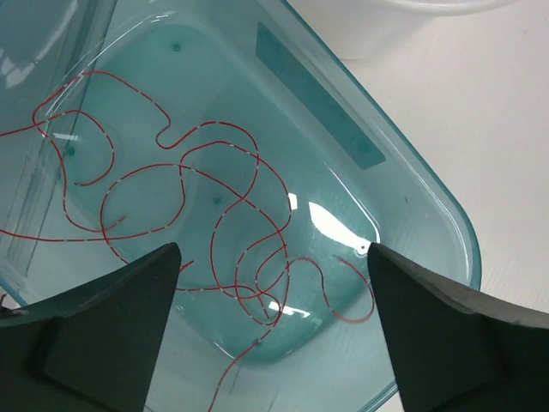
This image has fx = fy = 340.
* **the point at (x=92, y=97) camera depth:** 285 mm
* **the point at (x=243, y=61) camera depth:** 282 mm
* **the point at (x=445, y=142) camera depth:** 295 mm
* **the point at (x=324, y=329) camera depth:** 305 mm
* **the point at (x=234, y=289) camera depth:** 300 mm
